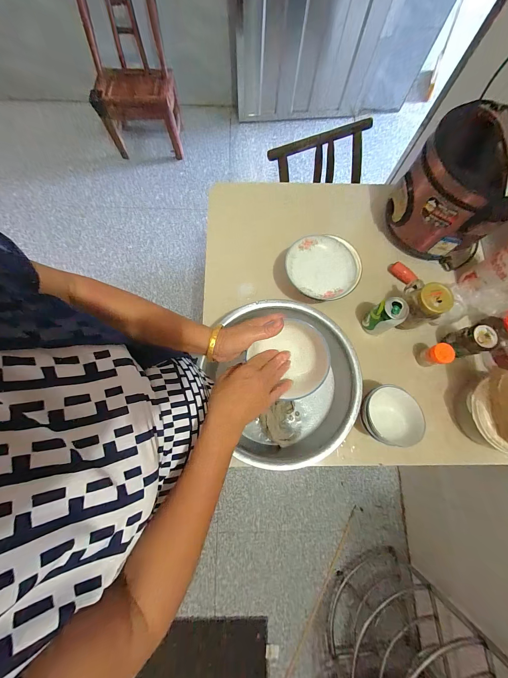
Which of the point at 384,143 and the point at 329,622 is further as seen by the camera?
the point at 384,143

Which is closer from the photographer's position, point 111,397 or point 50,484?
point 50,484

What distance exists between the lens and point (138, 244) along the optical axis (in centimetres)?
144.0

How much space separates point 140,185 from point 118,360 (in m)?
1.649

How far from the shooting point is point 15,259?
249mm

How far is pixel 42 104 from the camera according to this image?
1.599m

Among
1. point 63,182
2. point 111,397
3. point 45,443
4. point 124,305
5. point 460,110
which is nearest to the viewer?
point 45,443

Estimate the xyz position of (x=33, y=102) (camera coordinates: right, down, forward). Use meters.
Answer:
(-1.350, -1.443, 1.600)

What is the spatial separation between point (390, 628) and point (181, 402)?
1.211 m

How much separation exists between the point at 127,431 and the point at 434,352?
66.9 cm

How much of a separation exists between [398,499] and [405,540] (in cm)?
14.7

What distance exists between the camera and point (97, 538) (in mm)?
191

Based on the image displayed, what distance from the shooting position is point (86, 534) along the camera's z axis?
183mm

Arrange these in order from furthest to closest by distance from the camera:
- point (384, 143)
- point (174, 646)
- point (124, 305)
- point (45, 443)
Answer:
1. point (384, 143)
2. point (174, 646)
3. point (124, 305)
4. point (45, 443)

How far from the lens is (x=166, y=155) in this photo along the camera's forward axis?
1598 millimetres

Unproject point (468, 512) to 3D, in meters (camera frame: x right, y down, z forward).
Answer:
(0.854, 0.690, 1.038)

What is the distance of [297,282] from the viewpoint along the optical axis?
0.646 meters

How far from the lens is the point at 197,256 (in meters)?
1.419

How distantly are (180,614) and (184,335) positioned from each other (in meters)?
1.353

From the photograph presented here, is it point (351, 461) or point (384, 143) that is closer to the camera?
point (351, 461)

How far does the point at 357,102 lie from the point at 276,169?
692 millimetres

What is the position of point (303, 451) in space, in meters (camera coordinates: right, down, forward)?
(0.102, 0.232, 0.538)

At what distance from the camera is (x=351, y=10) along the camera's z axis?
138.7cm
